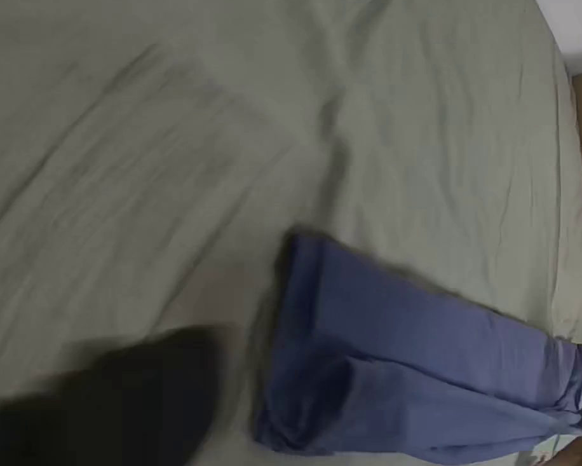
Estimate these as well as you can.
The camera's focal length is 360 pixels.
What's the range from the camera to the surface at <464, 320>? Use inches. around 10.2 in
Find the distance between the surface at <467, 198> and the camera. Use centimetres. around 31.0 cm
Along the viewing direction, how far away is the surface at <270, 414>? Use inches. around 6.7 in
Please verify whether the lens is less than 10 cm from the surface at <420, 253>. no
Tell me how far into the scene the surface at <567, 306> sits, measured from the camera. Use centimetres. around 53.0 cm
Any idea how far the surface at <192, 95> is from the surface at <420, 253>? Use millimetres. around 190 mm
